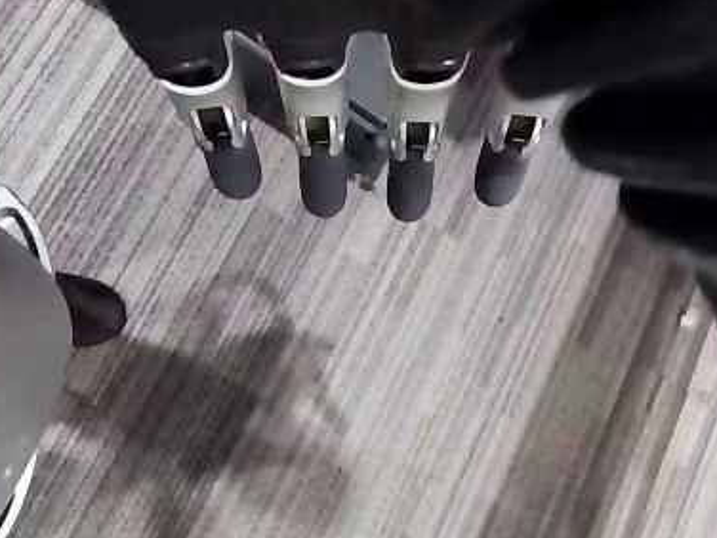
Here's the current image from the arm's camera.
What distance is pixel (x=353, y=466) from the camera at, in inches? Reply in plain English.
Answer:
It's 23.7 inches away.
Depth to pixel (x=58, y=235), please. Measure in inches. Reply in plain English.
Answer:
I'd estimate 21.3 inches.
Is pixel (x=273, y=346) in excess of 17 inches from the lens? Answer yes or no.
Answer:
Yes.
what is distance of pixel (x=111, y=161) to the camera
Measure in inches. Reply in plain English.
Answer:
About 22.2 inches from the camera.
